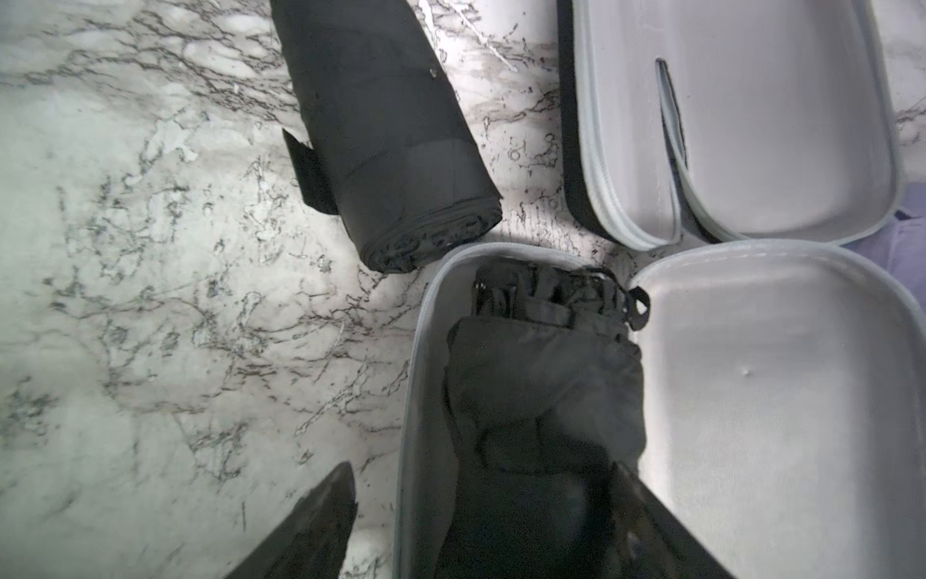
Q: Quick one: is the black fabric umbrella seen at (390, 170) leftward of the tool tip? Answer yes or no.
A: Yes.
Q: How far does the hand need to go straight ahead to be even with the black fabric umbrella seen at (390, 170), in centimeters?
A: Around 6.1 cm.
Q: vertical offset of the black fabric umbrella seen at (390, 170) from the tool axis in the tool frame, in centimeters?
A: 7.3 cm up.
